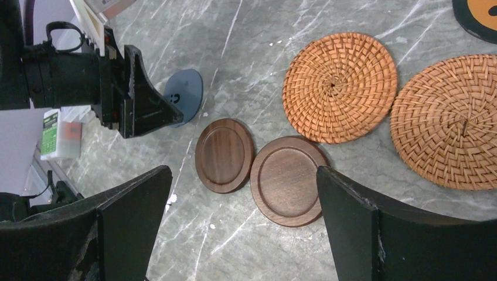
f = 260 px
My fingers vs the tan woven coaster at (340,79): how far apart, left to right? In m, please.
0.087 meters right
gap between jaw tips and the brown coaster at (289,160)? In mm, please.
~115 millimeters
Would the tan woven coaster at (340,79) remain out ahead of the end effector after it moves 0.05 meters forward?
yes
